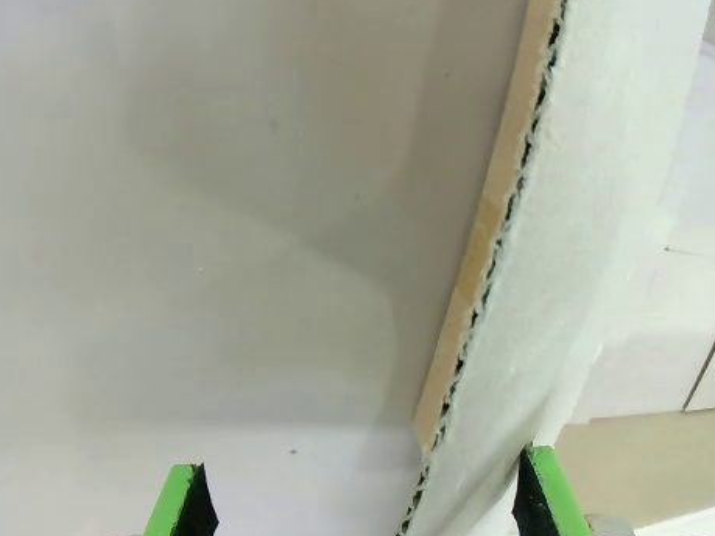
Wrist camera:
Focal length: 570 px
Of the surface at (97, 222) and the surface at (683, 301), the shallower in depth is the surface at (97, 222).
Between the surface at (97, 222) and the surface at (380, 52), the distance is 14.3 centimetres.
In this image, the depth of the surface at (98, 331) is roughly 25.2 centimetres.
